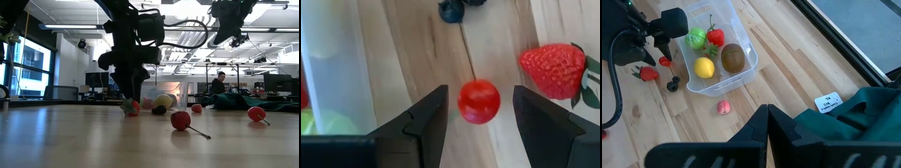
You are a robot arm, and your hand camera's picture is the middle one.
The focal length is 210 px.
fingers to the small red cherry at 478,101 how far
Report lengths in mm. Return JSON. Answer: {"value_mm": 5}
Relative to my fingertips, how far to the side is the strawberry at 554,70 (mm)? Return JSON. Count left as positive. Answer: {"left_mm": -35}
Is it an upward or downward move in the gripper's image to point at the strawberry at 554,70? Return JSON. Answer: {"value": "up"}
